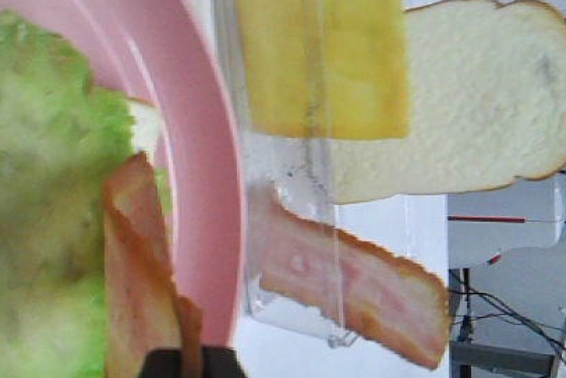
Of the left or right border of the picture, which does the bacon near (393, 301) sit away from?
Left
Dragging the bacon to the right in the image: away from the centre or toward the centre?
Away from the centre
